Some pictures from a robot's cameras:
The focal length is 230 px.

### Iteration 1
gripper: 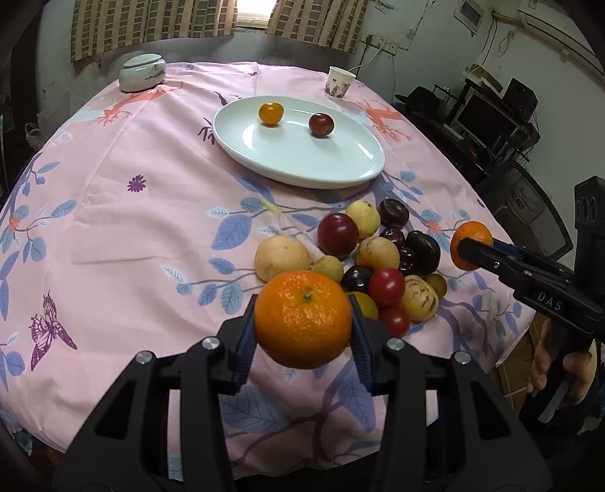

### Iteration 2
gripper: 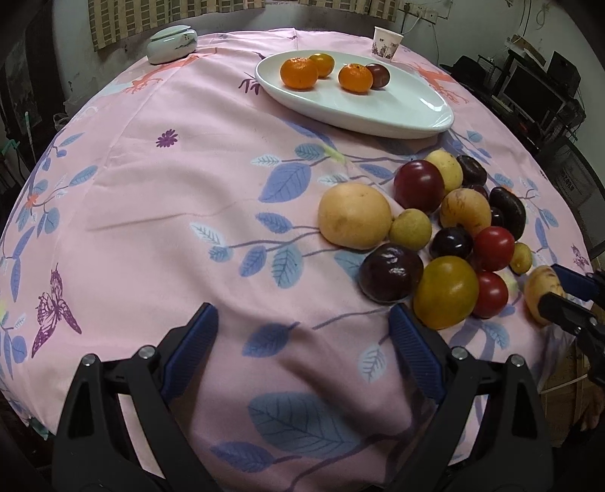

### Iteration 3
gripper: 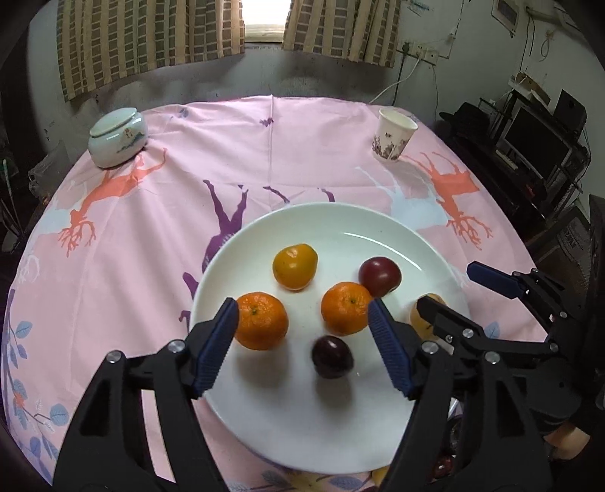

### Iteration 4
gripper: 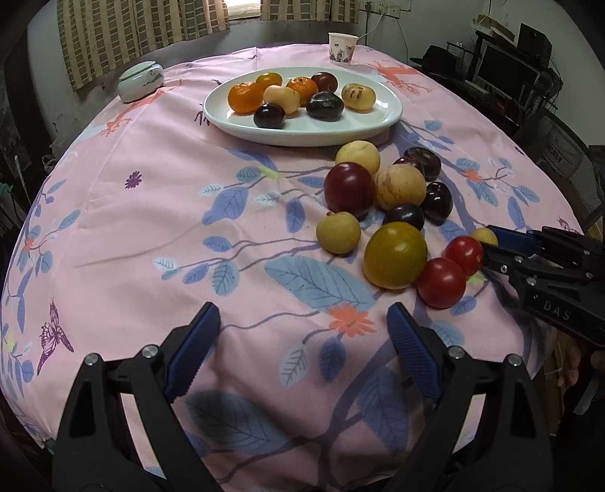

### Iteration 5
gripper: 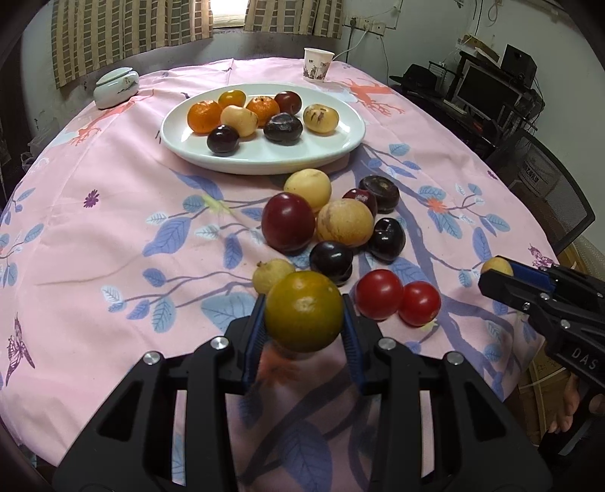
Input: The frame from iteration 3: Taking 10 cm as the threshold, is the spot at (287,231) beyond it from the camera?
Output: Yes
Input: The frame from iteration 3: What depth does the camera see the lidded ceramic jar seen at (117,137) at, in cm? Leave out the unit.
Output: 28.8
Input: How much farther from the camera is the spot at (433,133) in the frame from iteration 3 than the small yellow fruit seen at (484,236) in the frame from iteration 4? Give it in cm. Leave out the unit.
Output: 34.8
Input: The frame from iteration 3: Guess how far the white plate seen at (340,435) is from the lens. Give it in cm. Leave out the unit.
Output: 13.6
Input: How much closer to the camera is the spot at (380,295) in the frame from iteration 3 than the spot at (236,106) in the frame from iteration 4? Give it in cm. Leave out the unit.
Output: 4.8
